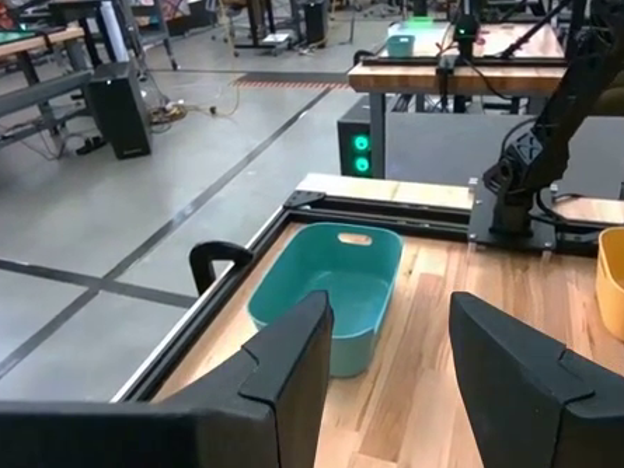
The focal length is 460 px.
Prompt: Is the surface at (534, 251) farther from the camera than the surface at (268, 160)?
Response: No

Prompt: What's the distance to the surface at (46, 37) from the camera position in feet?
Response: 11.1 ft

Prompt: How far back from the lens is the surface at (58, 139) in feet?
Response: 12.5 ft

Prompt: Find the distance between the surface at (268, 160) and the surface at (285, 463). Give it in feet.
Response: 10.8 ft

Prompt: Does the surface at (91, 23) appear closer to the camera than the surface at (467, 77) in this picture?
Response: No

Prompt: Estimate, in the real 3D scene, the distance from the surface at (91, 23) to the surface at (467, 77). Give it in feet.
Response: 11.6 ft

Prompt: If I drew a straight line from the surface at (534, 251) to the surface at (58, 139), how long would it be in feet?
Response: 13.1 ft

